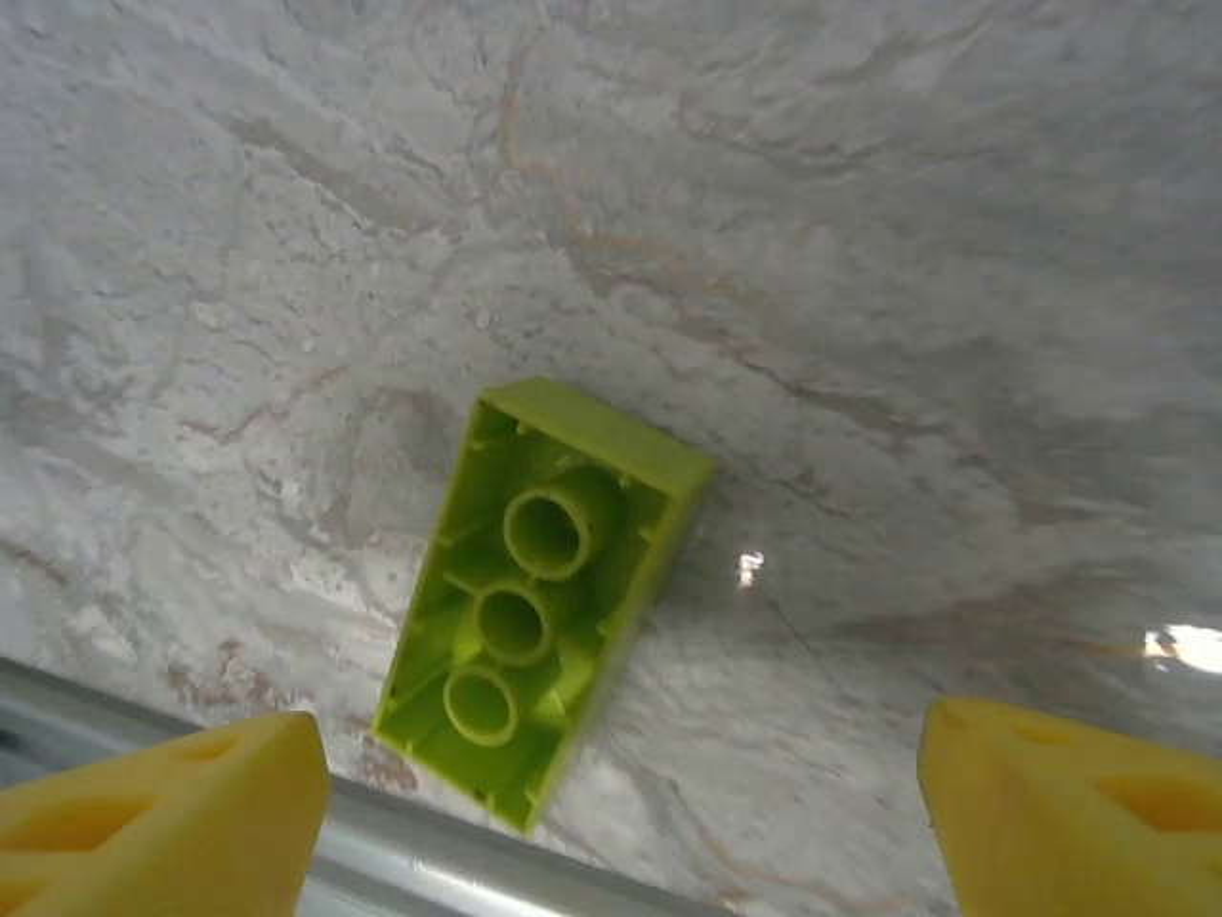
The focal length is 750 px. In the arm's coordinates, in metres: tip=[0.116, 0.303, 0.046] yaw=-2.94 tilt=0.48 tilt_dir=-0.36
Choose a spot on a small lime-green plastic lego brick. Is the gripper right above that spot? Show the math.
Small lime-green plastic lego brick: at (545, 593)
Going straight down, the gripper lands at: (701, 637)
Error right in the picture ~ -0.017 m
Error up in the picture ~ 0.014 m
Picture right, in the arm's axes = (cos(yaw), sin(yaw)) = (cos(-2.94), sin(-2.94)) = (-0.980, -0.200)
Picture up, in the arm's axes = (-sin(yaw), cos(yaw)) = (0.200, -0.980)
Move = error right * picture right + error up * picture up = -0.017 * (-0.980, -0.200) + 0.014 * (0.200, -0.980) = (0.019, -0.010) m
Goal = tip + move = (0.116, 0.303) + (0.019, -0.010) = (0.135, 0.293) m
Distance to move = sqrt(0.019**2 + (-0.010)**2) = 0.021 m
Lined up (within 0.02 m)? 0.021 >= 0.02, so no
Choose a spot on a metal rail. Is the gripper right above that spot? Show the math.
Metal rail: at (411, 851)
Going straight down, the gripper lands at: (701, 637)
Error right in the picture ~ -0.066 m
Error up in the picture ~ -0.062 m
Picture right, in the arm's axes = (cos(yaw), sin(yaw)) = (cos(-2.94), sin(-2.94)) = (-0.980, -0.200)
Picture up, in the arm's axes = (-sin(yaw), cos(yaw)) = (0.200, -0.980)
Move = error right * picture right + error up * picture up = -0.066 * (-0.980, -0.200) + (-0.062) * (0.200, -0.980) = (0.052, 0.074) m
Goal = tip + move = (0.116, 0.303) + (0.052, 0.074) = (0.168, 0.377) m
Distance to move = sqrt(0.052**2 + 0.074**2) = 0.090 m
Lined up (within 0.02 m)? 0.090 >= 0.02, so no
